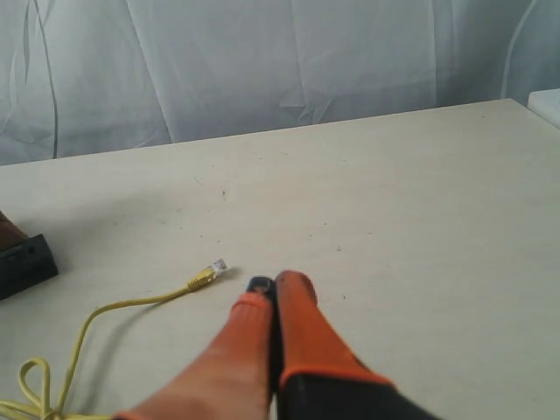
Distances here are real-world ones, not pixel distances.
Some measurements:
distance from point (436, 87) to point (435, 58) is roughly 5.0 centimeters
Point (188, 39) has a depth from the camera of 68.3 centimeters.
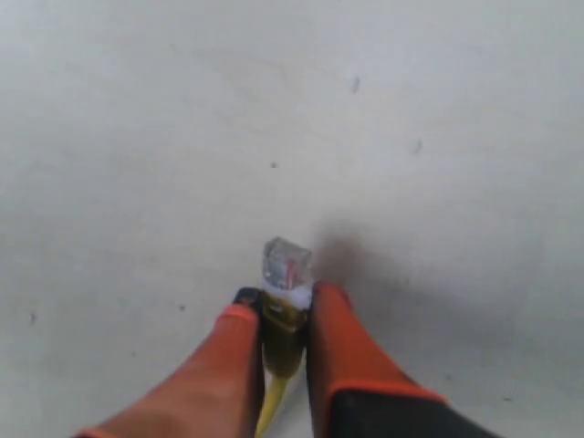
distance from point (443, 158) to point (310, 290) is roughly 5.0 centimeters
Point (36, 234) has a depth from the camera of 13.1 centimeters.
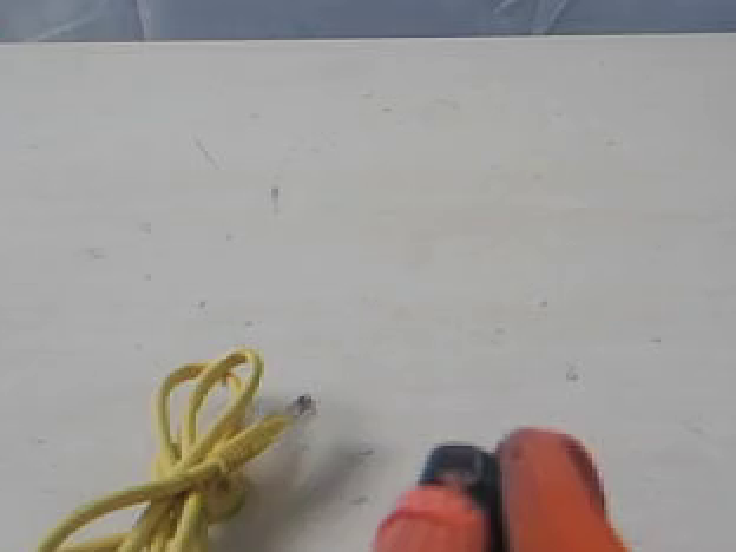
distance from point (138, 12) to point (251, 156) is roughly 23.9 centimeters
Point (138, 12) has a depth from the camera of 76.5 centimeters.
